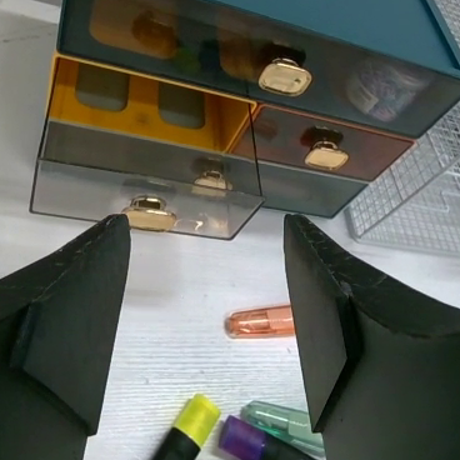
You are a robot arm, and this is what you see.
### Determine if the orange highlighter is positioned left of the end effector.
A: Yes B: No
B

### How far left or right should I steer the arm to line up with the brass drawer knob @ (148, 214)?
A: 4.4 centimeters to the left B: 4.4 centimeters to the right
A

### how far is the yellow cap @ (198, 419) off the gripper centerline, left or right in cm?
1.3 centimeters to the left

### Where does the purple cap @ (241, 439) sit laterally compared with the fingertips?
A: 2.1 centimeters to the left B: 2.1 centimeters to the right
B

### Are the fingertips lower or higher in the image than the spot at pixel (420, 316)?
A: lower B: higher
B

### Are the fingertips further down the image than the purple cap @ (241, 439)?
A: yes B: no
B

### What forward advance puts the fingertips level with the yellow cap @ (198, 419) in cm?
0.6 centimeters

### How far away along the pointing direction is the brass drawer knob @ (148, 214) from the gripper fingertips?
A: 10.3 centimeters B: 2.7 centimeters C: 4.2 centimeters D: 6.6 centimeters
A

